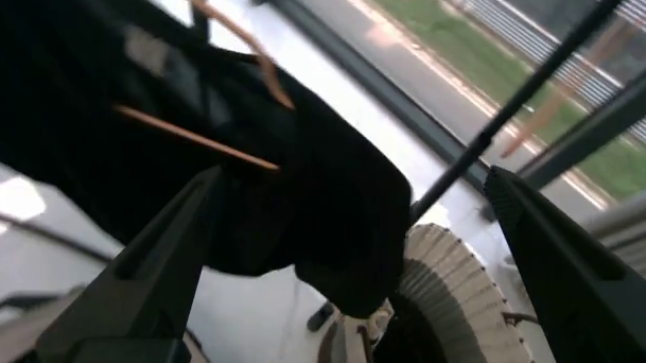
**Farther one, the point at (x=291, y=64) or the point at (x=409, y=340)?**
The point at (x=291, y=64)

**Work out how far the point at (x=403, y=314) is from the point at (x=534, y=252).**
109.4 centimeters

**what is distance of the point at (x=320, y=318) to the camera**
113.0 centimeters

**Guess how far the point at (x=403, y=314) is from the lens.**
116.4 centimeters

